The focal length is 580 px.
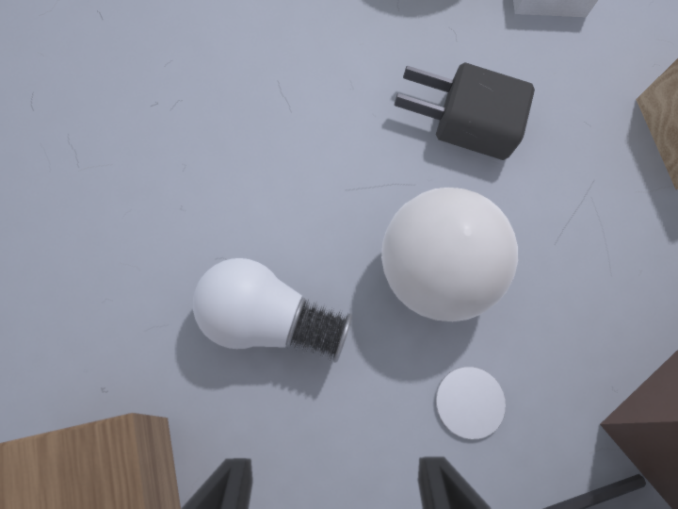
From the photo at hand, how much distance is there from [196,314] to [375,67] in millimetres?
122

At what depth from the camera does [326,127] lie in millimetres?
221

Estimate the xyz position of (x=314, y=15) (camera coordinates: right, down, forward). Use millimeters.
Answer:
(-10, -97, 235)

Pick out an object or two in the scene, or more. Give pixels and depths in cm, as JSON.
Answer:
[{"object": "ball", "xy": [449, 254], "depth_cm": 16.5}, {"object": "charger", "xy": [476, 108], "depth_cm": 20.6}, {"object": "bulb", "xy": [262, 311], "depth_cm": 17.2}, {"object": "coin", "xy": [470, 402], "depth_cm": 19.2}]

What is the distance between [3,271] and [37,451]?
0.266 feet

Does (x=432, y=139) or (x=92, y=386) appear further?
(x=432, y=139)

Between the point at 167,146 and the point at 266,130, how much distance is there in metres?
0.037

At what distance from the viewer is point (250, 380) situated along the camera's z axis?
19.1 cm

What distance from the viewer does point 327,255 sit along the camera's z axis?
205 mm

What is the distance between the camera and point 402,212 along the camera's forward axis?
179mm

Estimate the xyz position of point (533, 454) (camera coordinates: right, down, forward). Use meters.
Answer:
(0.064, 0.066, 0.190)

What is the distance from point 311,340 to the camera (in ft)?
0.591

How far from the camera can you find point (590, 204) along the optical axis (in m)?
0.219

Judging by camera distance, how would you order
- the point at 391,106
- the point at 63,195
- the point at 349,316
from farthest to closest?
the point at 391,106 > the point at 63,195 > the point at 349,316

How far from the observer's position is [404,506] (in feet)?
0.599

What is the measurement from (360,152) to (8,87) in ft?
0.437

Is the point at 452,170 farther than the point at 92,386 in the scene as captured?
Yes

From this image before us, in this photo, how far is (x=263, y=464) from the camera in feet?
0.601
